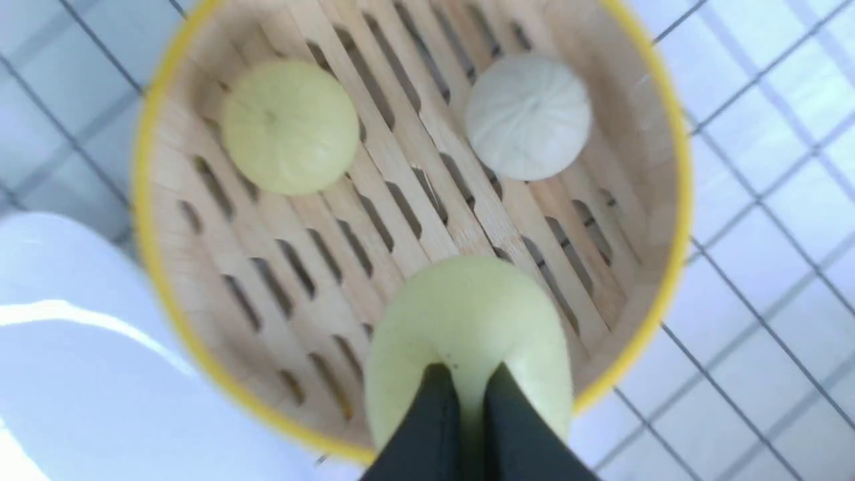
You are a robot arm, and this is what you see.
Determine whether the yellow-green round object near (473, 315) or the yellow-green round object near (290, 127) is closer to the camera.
the yellow-green round object near (473, 315)

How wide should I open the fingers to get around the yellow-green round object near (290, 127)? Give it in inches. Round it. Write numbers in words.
two inches

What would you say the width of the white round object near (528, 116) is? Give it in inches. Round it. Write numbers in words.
two inches

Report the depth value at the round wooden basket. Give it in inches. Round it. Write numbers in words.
eleven inches

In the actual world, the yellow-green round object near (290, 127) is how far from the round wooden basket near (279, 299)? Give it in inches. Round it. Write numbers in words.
three inches

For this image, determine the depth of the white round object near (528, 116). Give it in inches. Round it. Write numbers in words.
ten inches

